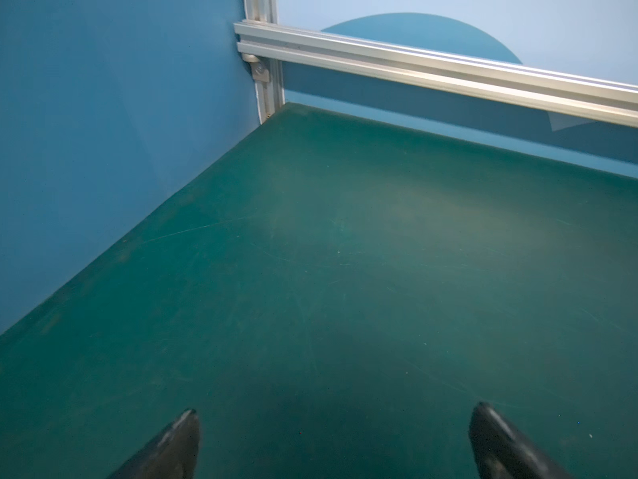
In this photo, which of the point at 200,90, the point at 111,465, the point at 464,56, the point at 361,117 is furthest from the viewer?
the point at 361,117

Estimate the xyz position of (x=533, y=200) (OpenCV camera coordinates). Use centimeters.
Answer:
(23.8, -3.9, 28.7)

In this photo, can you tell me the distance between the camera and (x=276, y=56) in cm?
35.5

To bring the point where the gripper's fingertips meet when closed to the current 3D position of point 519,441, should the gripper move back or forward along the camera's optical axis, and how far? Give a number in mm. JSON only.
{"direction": "back", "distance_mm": 22}

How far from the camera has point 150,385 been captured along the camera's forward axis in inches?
6.11

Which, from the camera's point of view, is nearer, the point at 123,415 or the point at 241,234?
the point at 123,415

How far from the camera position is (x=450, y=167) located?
1.074 ft

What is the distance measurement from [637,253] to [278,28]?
446 mm

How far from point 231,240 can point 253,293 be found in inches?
2.27

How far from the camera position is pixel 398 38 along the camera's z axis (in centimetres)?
34.2

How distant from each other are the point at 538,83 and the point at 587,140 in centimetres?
11.8

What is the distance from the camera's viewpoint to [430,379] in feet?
0.514

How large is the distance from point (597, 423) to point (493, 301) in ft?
0.279

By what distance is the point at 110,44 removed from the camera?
0.258 m

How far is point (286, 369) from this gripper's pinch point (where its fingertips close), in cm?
7.8

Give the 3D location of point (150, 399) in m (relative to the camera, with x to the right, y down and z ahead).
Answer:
(-0.094, 0.084, 0.150)

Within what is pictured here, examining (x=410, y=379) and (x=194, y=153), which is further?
(x=194, y=153)

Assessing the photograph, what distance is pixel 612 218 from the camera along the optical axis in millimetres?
272

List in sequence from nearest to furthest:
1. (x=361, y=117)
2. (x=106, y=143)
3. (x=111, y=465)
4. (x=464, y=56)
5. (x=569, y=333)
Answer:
(x=111, y=465), (x=569, y=333), (x=106, y=143), (x=464, y=56), (x=361, y=117)

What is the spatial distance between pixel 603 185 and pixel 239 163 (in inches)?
17.21

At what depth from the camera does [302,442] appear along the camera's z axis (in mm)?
135

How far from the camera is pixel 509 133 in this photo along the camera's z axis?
0.353m

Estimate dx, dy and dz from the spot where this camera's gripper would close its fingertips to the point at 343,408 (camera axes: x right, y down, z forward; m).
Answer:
(0.009, 0.032, 0.057)

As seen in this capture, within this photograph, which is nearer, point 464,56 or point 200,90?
point 464,56

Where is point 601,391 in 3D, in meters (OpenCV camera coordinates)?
(0.181, 0.090, 0.152)

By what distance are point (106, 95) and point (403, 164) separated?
11.89 inches

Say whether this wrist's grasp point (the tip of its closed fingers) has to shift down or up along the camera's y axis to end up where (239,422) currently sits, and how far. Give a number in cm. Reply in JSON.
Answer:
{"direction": "down", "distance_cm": 3.4}
